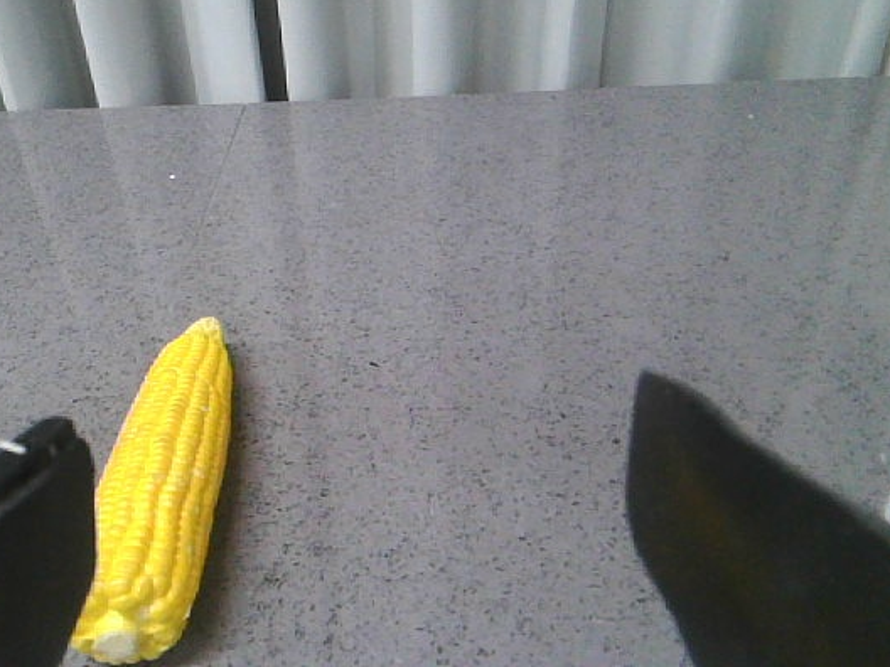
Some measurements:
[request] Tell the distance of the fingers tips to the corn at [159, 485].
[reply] Distance from the claw tips to the corn at [159, 485] is estimated at 22.2 centimetres.
